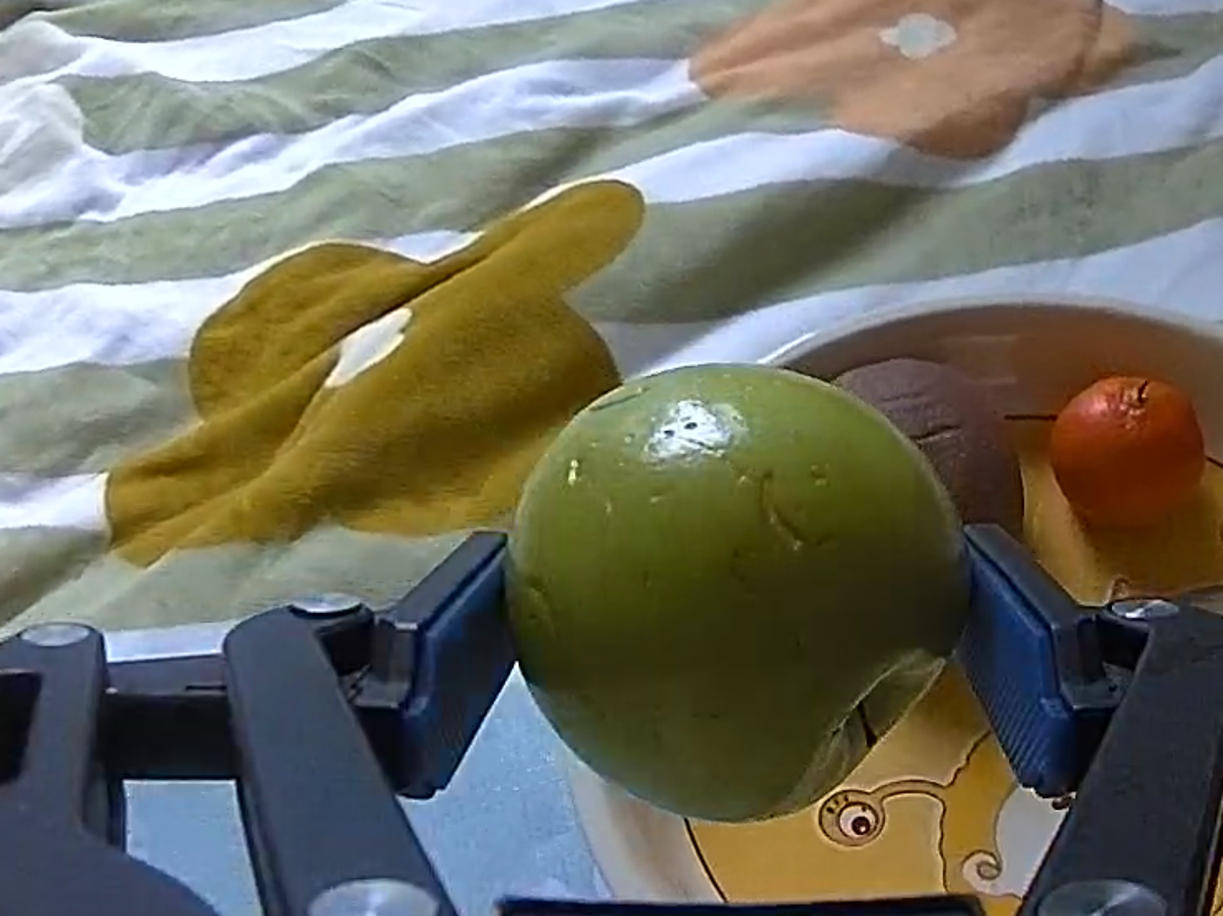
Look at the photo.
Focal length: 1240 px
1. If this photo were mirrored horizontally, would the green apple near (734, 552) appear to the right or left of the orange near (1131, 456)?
right
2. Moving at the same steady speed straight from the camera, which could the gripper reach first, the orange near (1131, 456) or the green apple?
the green apple
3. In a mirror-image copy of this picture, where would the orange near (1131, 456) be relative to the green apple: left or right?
left
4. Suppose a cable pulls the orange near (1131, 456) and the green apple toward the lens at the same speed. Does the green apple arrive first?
yes
